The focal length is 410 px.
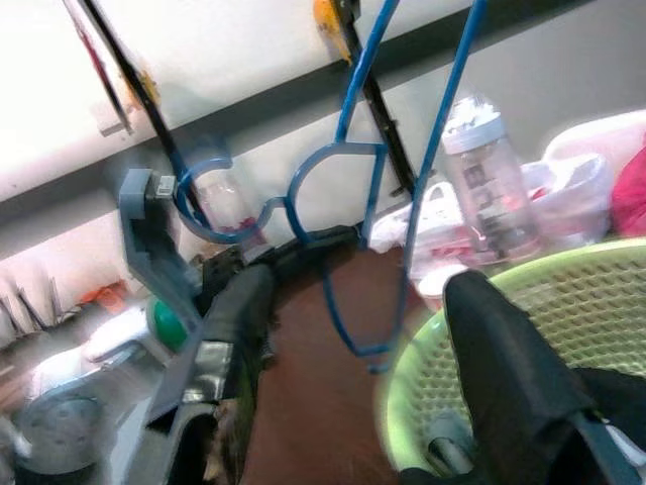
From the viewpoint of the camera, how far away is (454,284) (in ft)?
0.316

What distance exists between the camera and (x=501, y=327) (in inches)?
3.01

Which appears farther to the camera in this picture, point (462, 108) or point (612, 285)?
point (462, 108)

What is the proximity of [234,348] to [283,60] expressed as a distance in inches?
36.05

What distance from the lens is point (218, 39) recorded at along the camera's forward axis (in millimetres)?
848

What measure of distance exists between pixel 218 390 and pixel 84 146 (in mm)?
945

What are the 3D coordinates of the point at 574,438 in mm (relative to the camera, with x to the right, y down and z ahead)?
(38, 30, 61)

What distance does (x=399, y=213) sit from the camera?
699mm

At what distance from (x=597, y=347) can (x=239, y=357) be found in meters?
0.357

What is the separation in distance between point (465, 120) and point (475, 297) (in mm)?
374

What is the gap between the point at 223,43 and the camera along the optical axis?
852 millimetres

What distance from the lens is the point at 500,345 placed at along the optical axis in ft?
0.244

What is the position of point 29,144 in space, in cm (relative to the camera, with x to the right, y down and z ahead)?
(-60.1, -19.0, 82.8)

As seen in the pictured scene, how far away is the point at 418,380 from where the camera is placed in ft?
0.997

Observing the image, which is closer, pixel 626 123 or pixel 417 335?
pixel 417 335

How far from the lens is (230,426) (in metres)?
0.064

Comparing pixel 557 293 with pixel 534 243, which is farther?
pixel 534 243

